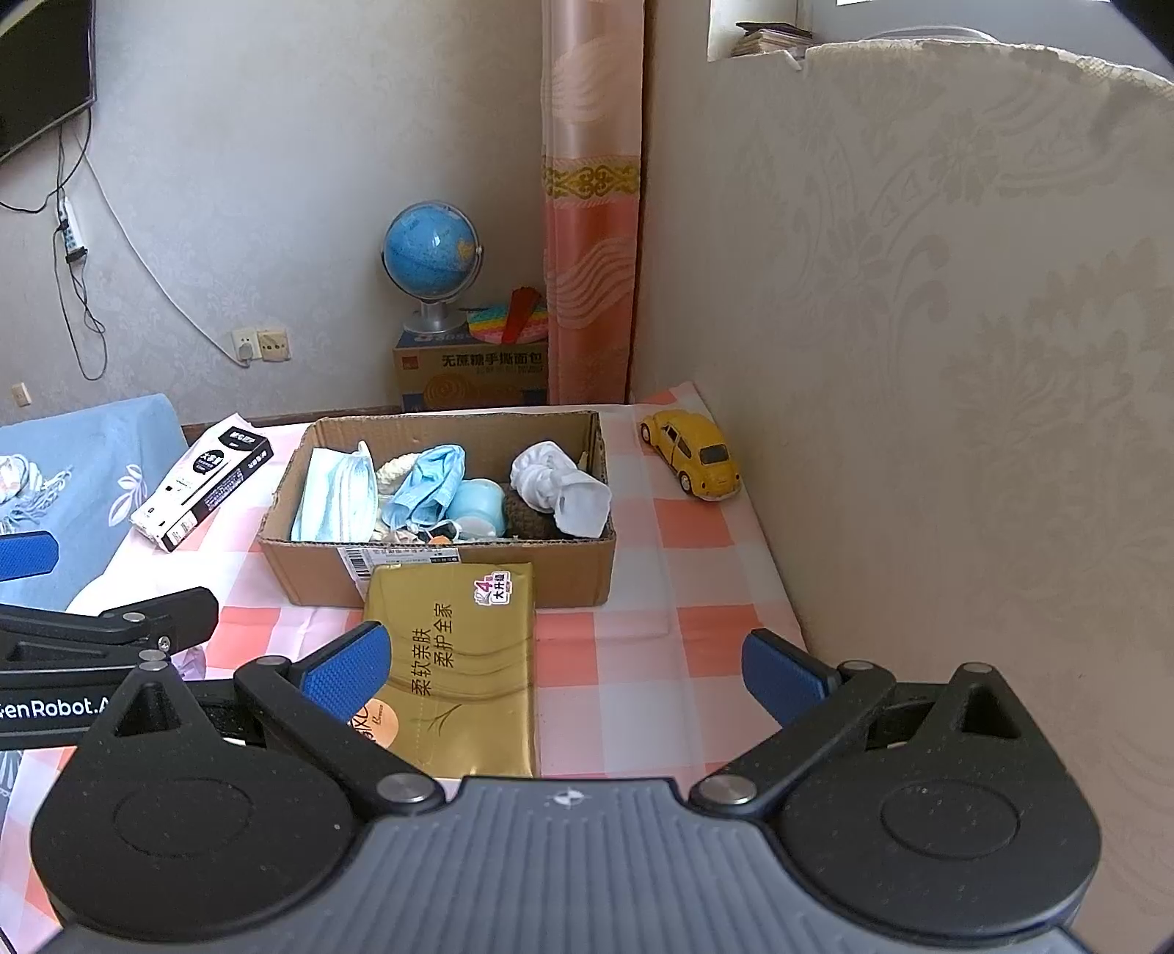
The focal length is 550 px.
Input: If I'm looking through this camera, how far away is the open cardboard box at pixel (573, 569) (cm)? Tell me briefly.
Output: The open cardboard box at pixel (573, 569) is at a depth of 33.1 centimeters.
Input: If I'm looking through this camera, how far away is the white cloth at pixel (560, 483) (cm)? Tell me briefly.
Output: The white cloth at pixel (560, 483) is at a depth of 34.1 centimeters.
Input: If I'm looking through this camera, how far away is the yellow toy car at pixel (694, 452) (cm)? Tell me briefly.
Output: The yellow toy car at pixel (694, 452) is at a depth of 43.6 centimeters.
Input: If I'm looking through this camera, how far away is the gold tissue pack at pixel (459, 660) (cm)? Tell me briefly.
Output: The gold tissue pack at pixel (459, 660) is at a depth of 25.9 centimeters.
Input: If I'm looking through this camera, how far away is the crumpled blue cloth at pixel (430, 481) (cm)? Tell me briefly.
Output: The crumpled blue cloth at pixel (430, 481) is at a depth of 37.7 centimeters.
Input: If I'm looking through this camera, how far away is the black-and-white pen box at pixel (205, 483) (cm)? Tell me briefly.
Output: The black-and-white pen box at pixel (205, 483) is at a depth of 42.9 centimeters.
